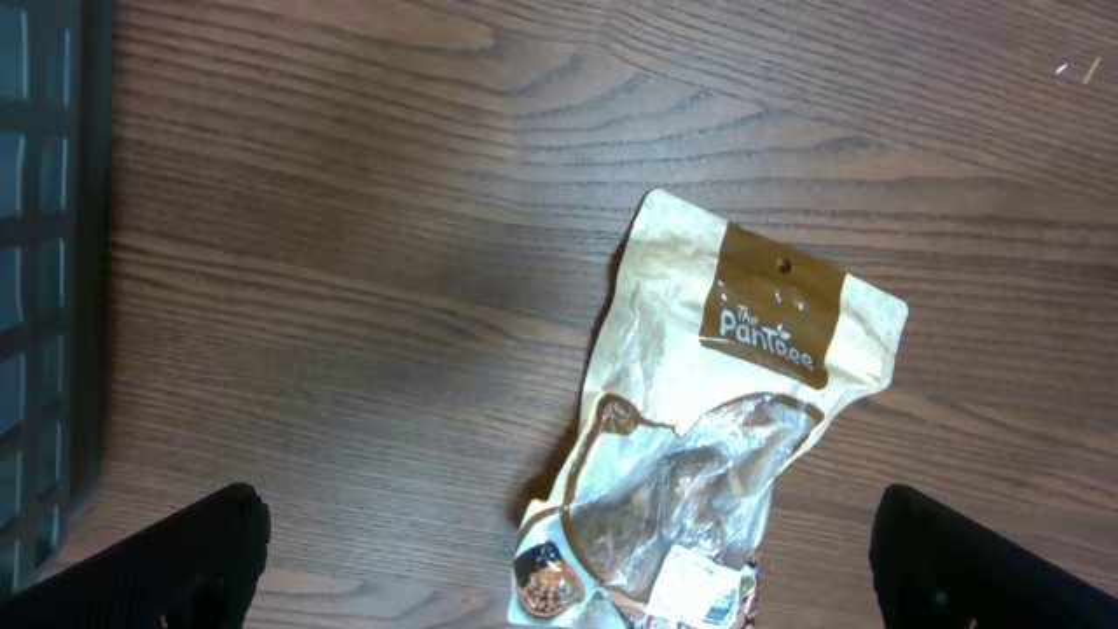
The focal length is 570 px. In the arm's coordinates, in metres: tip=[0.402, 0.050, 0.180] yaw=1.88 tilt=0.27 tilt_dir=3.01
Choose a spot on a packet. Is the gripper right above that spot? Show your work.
Packet: pixel (752, 338)
Where the gripper would land: (515, 304)
Error right in the picture: about 0.110 m
Error up in the picture: about -0.013 m
Picture right, in the arm's axes = (cos(yaw), sin(yaw)) = (cos(1.88), sin(1.88)) = (-0.304, 0.953)
Picture up, in the arm's axes = (-sin(yaw), cos(yaw)) = (-0.953, -0.304)
Move = error right * picture right + error up * picture up = 0.110 * (-0.304, 0.953) + (-0.013) * (-0.953, -0.304) = (-0.021, 0.109) m
New position = tip + move = (0.402, 0.050) + (-0.021, 0.109) = (0.381, 0.159) m
Length of the move = sqrt((-0.021)^2 + 0.109^2) = 0.111 m
Lined up (within 0.02 m)? 0.111 >= 0.02, so no
